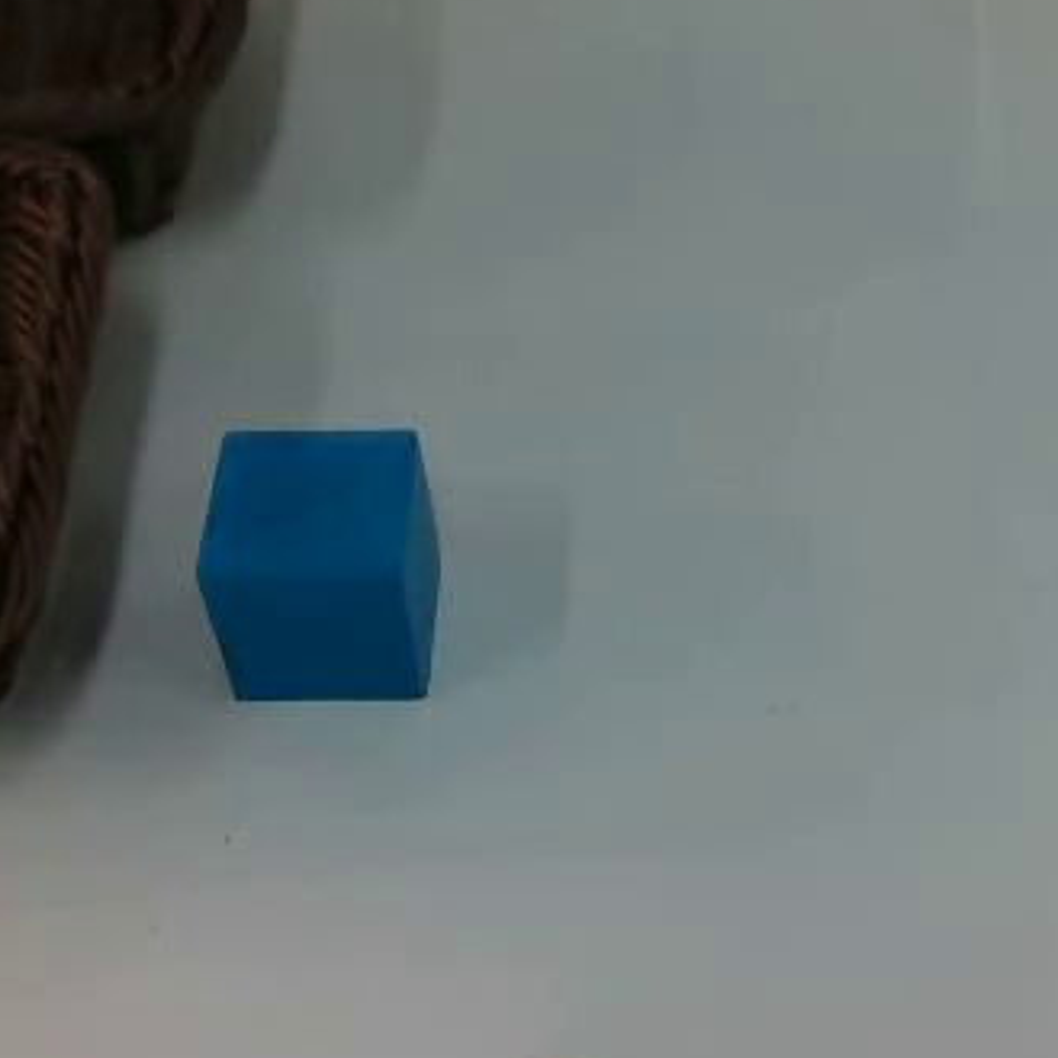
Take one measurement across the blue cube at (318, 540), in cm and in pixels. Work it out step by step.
True size ≈ 6.7 cm
Edge pixels: (318, 432), (318, 699)
Apparent size = 699 - 432 = 267 px
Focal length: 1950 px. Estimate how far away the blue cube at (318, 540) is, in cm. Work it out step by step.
Depth = focal length × true size / apparent size = 1950 × 6.7 / 267 = 48.9 cm
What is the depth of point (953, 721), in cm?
49.5
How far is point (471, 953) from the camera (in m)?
0.453
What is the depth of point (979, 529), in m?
0.538
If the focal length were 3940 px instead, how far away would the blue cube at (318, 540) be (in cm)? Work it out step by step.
Depth = focal length × true size / apparent size = 3940 × 6.7 / 267 = 98.9 cm
